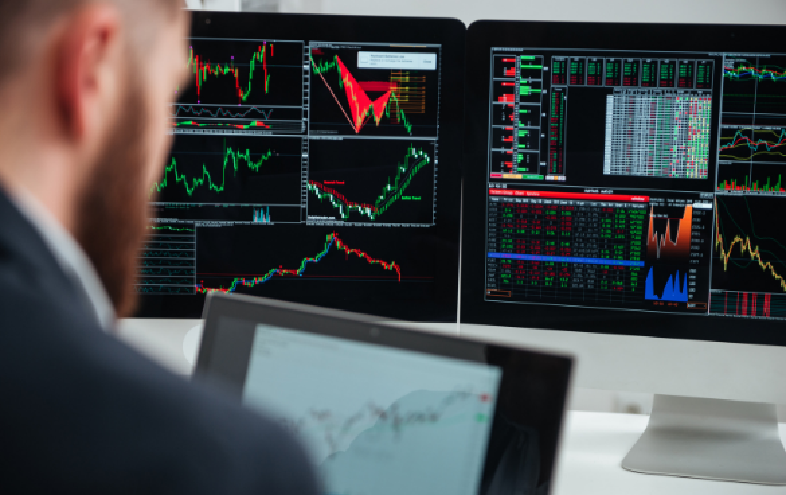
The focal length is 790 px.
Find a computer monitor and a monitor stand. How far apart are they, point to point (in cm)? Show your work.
Computer monitor: at (312, 166), depth ≈ 97.2 cm
Monitor stand: at (711, 441), depth ≈ 94.7 cm
Offset in the image plane ≈ 58.1 cm
Depth offset = 97.2 - 94.7 = 2.5 cm
Total distance = sqrt(offset in the image plane^2 + depth offset^2) = sqrt(58.1^2 + 2.5^2) = 58.2 cm
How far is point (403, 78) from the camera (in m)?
0.958
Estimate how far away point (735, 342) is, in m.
0.913
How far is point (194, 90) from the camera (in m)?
0.958
